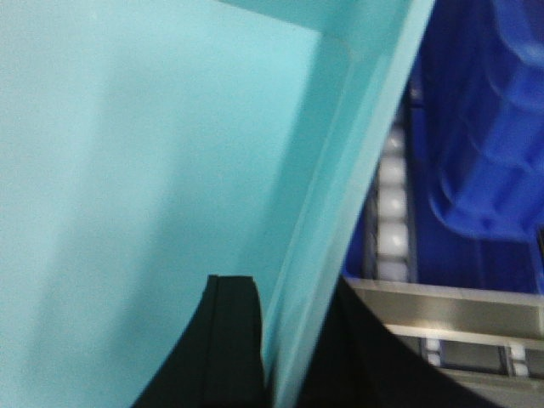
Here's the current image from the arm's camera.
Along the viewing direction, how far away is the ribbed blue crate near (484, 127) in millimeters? ~259 mm
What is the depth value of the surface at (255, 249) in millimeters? ~178 mm
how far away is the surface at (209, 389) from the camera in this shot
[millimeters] ~71 mm
